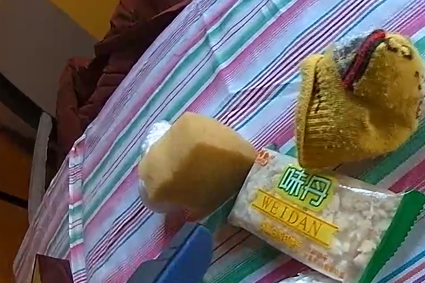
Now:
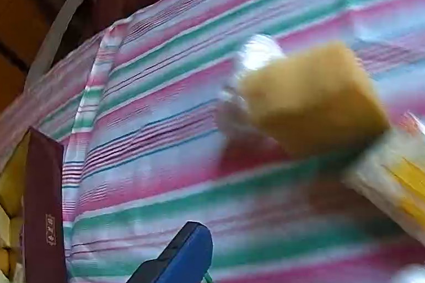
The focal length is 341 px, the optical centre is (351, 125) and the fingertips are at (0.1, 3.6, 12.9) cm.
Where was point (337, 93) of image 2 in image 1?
[188, 156]
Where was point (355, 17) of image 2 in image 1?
[225, 75]
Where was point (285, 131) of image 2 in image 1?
[181, 196]
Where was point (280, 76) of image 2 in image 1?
[155, 156]
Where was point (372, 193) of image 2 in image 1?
[248, 225]
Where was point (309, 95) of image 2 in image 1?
[173, 165]
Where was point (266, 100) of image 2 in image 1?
[153, 180]
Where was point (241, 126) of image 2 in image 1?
[156, 204]
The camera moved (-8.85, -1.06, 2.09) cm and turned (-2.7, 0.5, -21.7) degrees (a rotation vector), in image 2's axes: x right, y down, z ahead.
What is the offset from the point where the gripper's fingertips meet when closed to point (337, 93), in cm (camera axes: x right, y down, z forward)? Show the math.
Same point in image 1: (188, 156)
Lens distortion: too large to triangulate
Estimated depth ≈ 15.8 cm
Right of the camera = (x - centre x) · depth / focal length = (337 - 351) · 15.8 / 341 = -0.6 cm
Down from the camera = (y - centre y) · depth / focal length = (93 - 125) · 15.8 / 341 = -1.5 cm
From the fingertips = (right, down, depth) - fingertips = (-0.6, -1.5, 15.8) - (0.1, 3.6, 12.9) = (-0.7, -5.1, 2.9) cm
Between the fingers? no
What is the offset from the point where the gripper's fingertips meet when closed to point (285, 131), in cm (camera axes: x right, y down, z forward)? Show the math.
Same point in image 1: (181, 196)
Lens distortion: too large to triangulate
Estimated depth ≈ 17.7 cm
Right of the camera = (x - centre x) · depth / focal length = (285 - 351) · 17.7 / 341 = -3.4 cm
Down from the camera = (y - centre y) · depth / focal length = (131 - 125) · 17.7 / 341 = 0.3 cm
From the fingertips = (right, down, depth) - fingertips = (-3.4, 0.3, 17.7) - (0.1, 3.6, 12.9) = (-3.5, -3.3, 4.8) cm
Between the fingers? no
